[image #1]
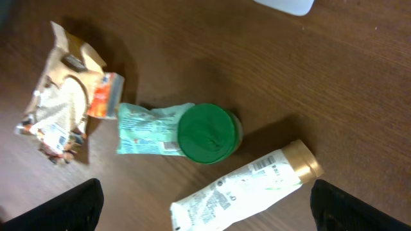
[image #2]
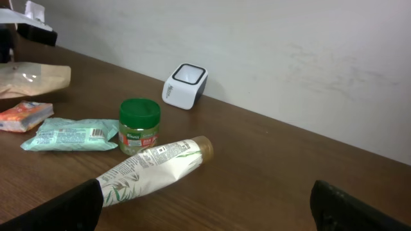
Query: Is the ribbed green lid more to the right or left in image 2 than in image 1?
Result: left
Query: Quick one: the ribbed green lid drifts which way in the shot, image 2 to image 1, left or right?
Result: right
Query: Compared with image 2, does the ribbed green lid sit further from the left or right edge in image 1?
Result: left
